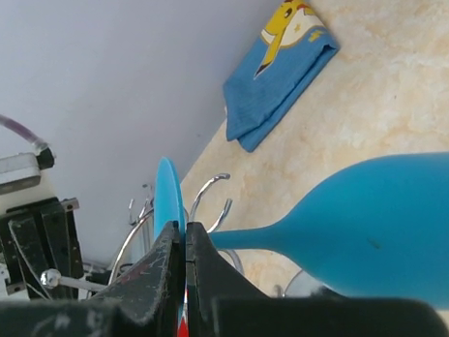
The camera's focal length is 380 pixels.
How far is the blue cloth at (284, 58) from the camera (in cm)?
62.3
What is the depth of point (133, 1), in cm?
70.3
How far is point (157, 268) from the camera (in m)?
0.092
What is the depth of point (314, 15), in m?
0.628
